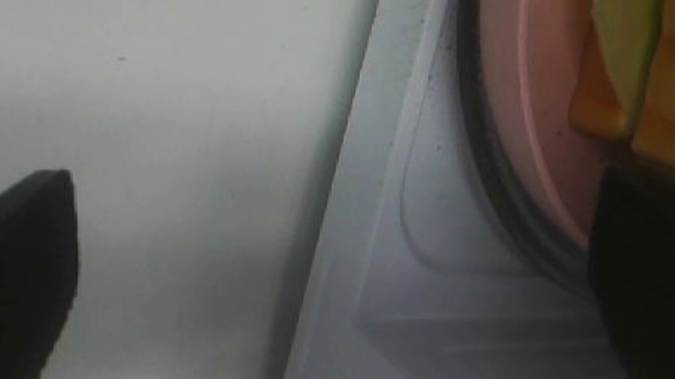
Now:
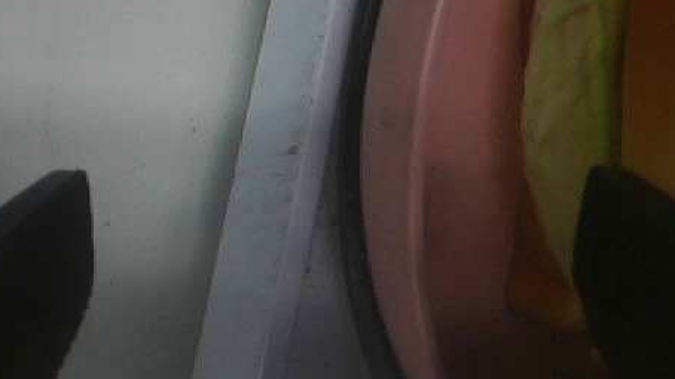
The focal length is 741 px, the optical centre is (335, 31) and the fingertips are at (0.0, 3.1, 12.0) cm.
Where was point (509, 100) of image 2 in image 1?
out of view
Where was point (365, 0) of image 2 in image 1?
out of view
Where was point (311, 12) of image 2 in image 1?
out of view
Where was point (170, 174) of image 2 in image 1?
[325, 20]
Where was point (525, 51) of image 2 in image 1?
out of view
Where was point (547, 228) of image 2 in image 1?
[606, 56]
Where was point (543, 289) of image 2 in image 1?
[597, 109]
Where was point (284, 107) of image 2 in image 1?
out of view
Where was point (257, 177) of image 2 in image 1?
[396, 11]
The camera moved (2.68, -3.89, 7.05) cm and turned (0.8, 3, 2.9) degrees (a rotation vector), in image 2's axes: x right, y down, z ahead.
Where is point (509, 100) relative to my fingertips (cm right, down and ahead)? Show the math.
Same point in image 1: out of view, so can't triangulate
Depth by eye ~ 18.7 cm
Right of the camera = (x - centre x) * depth / focal length = (509 - 335) * 18.7 / 741 = 4.4 cm
Down from the camera = (y - centre y) * depth / focal length = (100 - 31) * 18.7 / 741 = 1.7 cm
From the fingertips = (right, down, depth) - fingertips = (4.4, 1.7, 18.7) - (0.0, 3.1, 12.0) = (4.4, -1.4, 6.7) cm
Would closing now pinch that exact spot? no
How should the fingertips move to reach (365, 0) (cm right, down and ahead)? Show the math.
Same point in image 1: out of view, so can't triangulate
Depth by eye ~ 17.0 cm
Right of the camera = (x - centre x) * depth / focal length = (365 - 335) * 17.0 / 741 = 0.7 cm
Down from the camera = (y - centre y) * depth / focal length = (0 - 31) * 17.0 / 741 = -0.7 cm
From the fingertips = (right, down, depth) - fingertips = (0.7, -0.7, 17.0) - (0.0, 3.1, 12.0) = (0.7, -3.8, 5.0) cm
Would closing now pinch that exact spot? no
